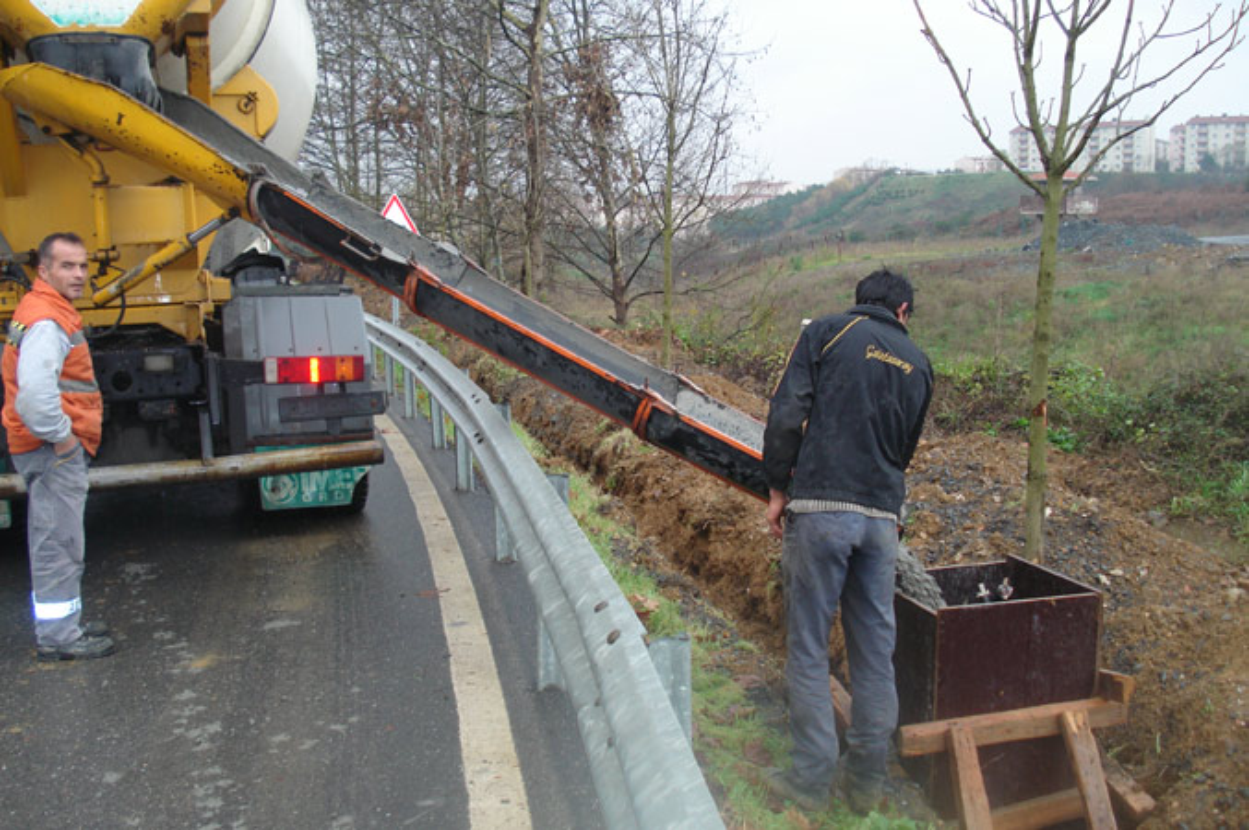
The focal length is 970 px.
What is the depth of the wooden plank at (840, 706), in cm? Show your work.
Opposite edges: (836, 678), (843, 730)
Physical size ≈ 21.5 cm
Size in the image = sqrt((843 - 836)^2 + (730 - 678)^2) = 52 px
Depth = focal length * physical size / size in the image = 970 * 21.5 / 52 = 401.1 cm
